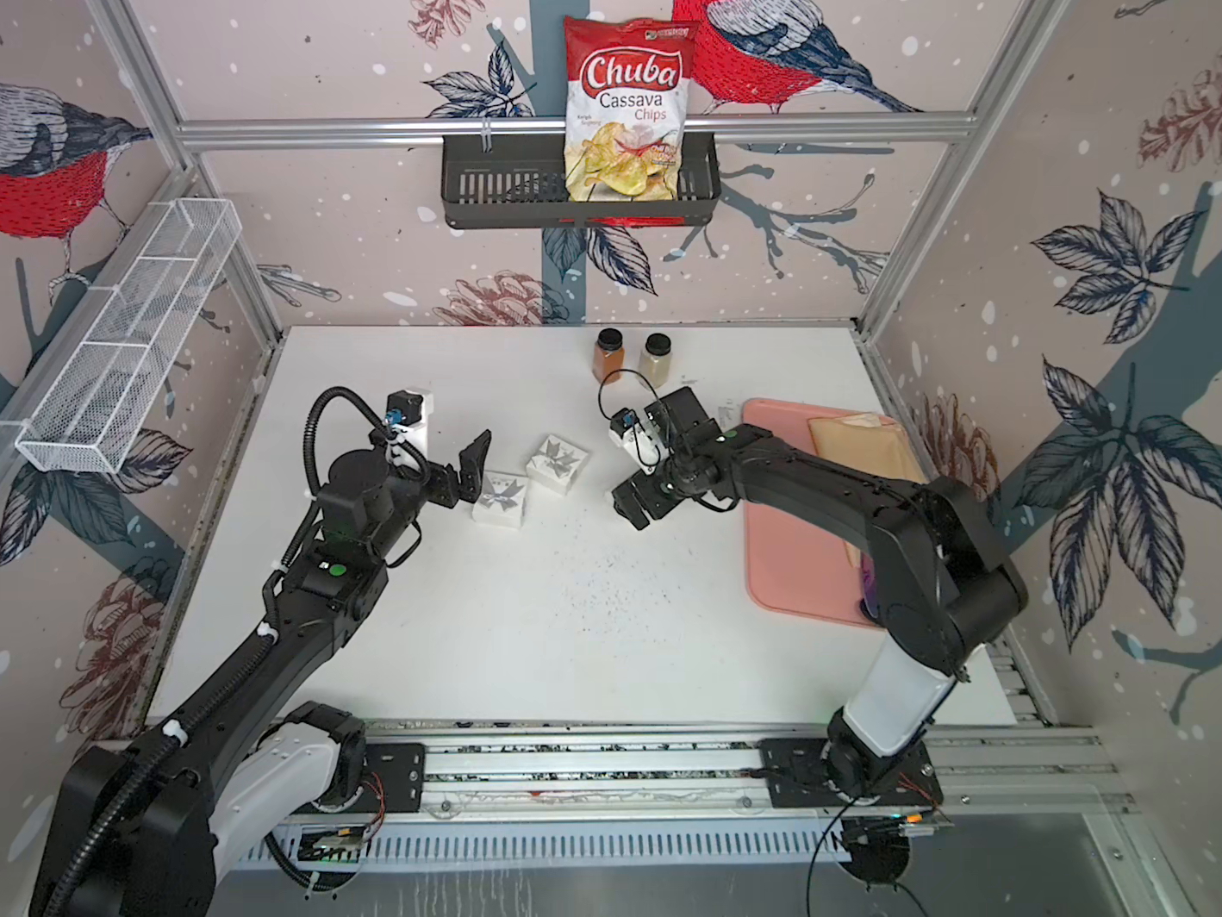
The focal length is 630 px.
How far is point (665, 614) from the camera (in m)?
0.88
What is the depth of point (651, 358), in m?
1.07
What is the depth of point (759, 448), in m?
0.68
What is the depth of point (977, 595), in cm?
49.0
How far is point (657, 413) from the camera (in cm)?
77.3
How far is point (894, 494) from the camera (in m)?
0.52
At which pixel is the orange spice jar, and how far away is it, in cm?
(608, 350), 108.1 cm
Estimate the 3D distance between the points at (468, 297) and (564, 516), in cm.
48.4
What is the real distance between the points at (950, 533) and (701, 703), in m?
0.43
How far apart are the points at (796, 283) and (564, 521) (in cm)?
65.6
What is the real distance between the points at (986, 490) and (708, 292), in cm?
55.5
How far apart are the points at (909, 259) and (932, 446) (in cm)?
33.6
